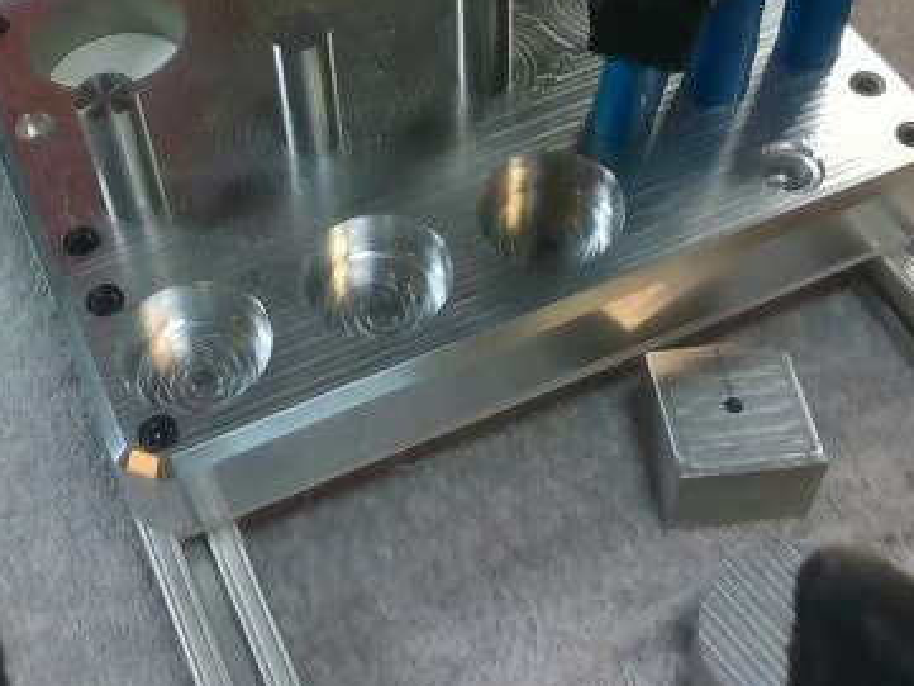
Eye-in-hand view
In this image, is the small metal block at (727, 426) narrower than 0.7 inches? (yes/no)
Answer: No.
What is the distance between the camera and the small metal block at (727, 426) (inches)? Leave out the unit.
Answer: 16.0
